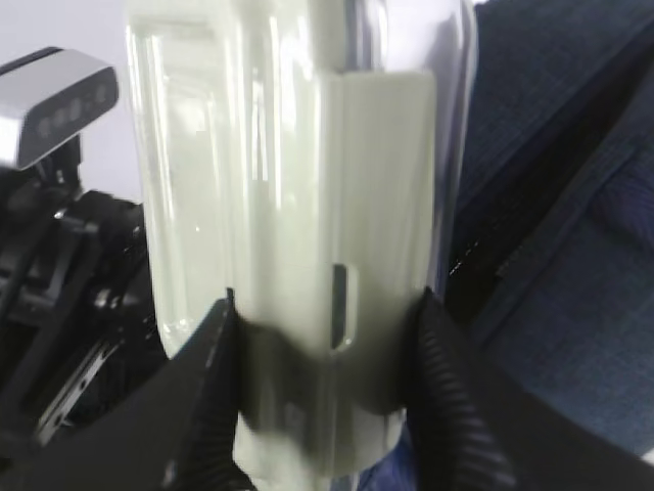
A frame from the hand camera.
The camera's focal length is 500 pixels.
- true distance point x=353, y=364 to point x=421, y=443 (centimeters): 2.0
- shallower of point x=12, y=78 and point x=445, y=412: point x=445, y=412
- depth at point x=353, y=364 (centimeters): 10.2
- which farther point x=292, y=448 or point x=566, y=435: point x=292, y=448
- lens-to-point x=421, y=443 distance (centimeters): 10.0
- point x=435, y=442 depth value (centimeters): 8.9
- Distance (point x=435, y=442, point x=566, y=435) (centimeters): 2.8
